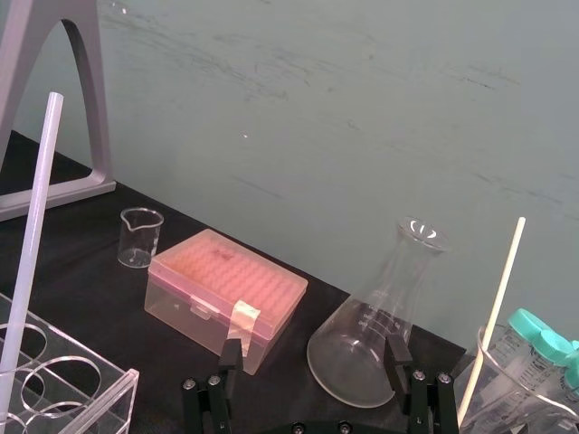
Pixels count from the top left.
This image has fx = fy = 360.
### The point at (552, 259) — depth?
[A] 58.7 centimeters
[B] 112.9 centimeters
A

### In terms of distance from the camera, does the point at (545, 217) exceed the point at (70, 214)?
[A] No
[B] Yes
B

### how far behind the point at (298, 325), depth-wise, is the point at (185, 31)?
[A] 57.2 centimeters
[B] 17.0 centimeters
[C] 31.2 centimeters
C

